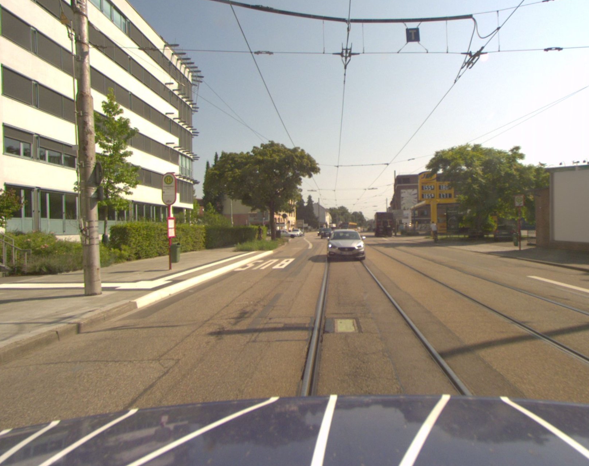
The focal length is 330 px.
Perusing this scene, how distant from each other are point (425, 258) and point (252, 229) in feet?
79.5

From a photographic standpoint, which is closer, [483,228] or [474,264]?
[474,264]

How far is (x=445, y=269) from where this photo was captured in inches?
471

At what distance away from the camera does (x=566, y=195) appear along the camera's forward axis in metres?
15.5

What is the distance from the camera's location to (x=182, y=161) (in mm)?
39759

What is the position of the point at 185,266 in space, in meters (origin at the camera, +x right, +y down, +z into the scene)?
(-4.52, 1.42, 15.02)

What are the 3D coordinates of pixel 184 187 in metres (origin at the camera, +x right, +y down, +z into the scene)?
(-12.16, -5.19, 39.97)

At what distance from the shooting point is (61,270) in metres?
12.3

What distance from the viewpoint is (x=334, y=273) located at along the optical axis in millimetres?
11702

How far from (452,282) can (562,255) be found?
941 centimetres

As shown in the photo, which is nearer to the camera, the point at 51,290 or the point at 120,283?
the point at 51,290

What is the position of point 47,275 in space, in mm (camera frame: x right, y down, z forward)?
(-8049, 1391, 12237)

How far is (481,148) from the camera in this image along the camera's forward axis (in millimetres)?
29766

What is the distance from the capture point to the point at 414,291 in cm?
806

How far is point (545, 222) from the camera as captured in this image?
55.8 feet

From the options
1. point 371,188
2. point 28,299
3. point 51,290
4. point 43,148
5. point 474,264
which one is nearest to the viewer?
point 28,299

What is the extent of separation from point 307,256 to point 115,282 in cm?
989

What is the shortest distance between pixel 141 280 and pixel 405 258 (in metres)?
11.7

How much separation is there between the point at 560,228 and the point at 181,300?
18.3 m

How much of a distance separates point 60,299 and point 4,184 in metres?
14.7

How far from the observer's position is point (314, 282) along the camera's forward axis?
10251 mm

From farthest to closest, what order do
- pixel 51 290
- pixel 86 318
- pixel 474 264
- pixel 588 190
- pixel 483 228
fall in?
pixel 483 228, pixel 588 190, pixel 474 264, pixel 51 290, pixel 86 318

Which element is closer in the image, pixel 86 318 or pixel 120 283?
pixel 86 318
